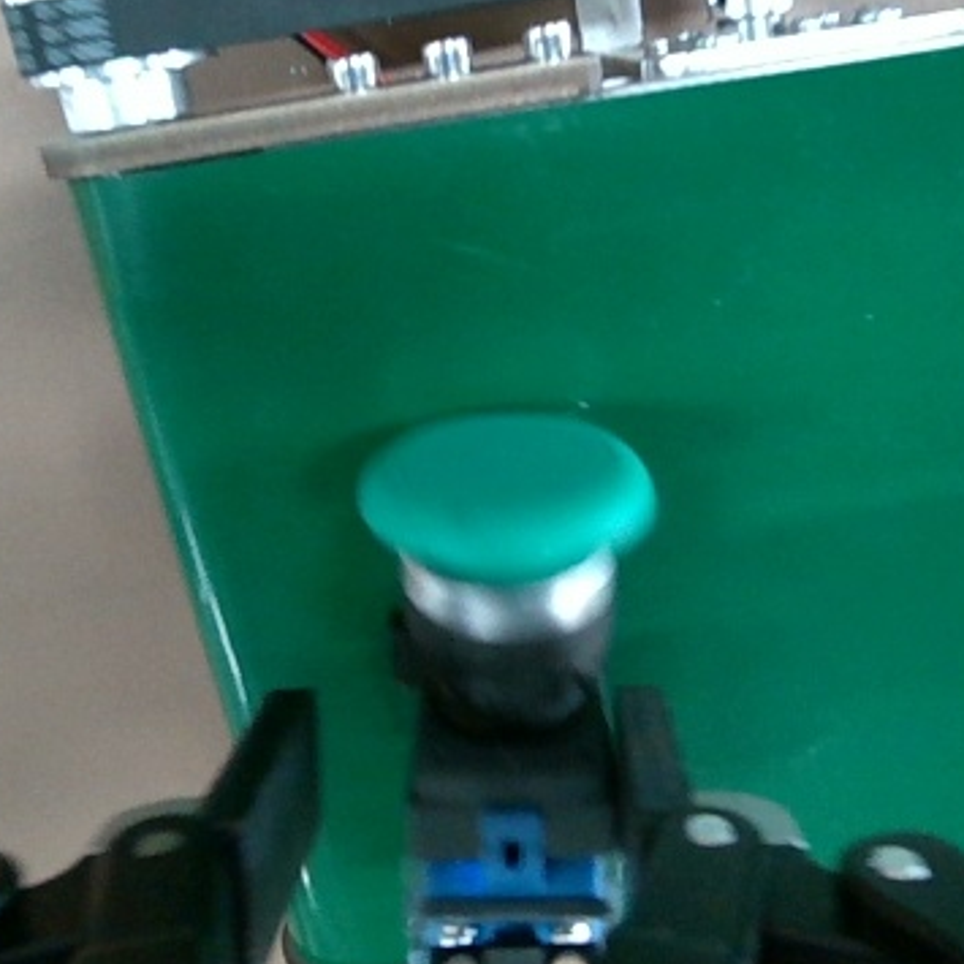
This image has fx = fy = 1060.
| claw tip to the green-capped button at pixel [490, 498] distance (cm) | 4.7 |
